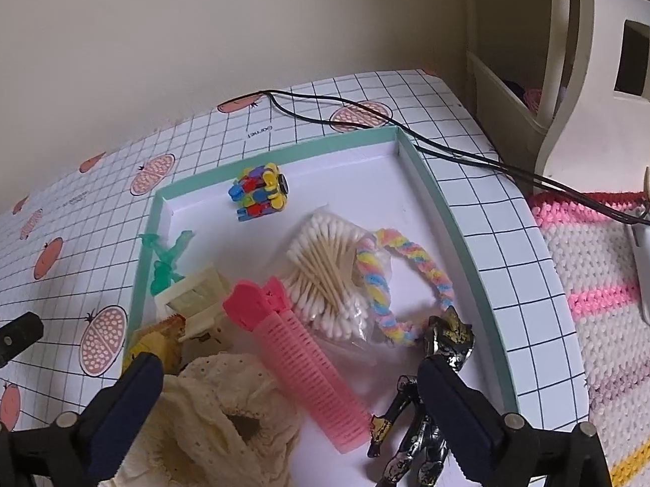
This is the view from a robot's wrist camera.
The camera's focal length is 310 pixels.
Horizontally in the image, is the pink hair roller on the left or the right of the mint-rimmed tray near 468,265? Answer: left
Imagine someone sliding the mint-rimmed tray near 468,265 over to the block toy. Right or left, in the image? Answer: left
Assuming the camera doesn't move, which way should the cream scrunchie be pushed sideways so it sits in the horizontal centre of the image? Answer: right
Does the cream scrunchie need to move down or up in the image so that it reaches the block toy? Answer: up
